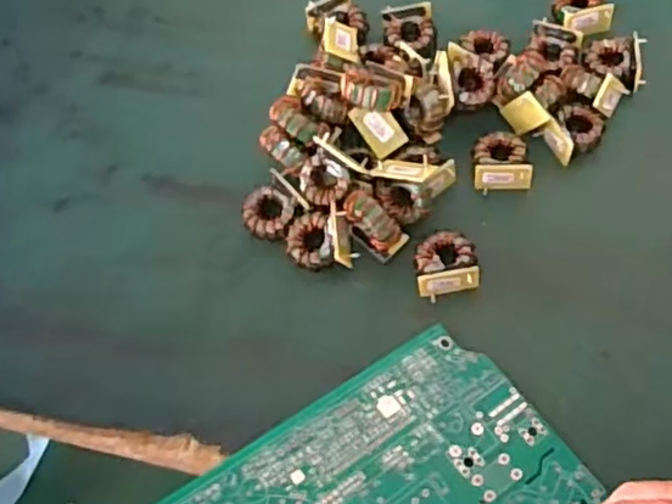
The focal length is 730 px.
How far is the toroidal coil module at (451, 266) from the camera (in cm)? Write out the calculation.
Edges: (434, 233), (434, 303)
Physical size ≈ 4.2 cm
Size in pixels = 303 - 233 = 70 px
Distance = focal length × physical size / size in pixels = 730 × 4.2 / 70 = 43.8 cm
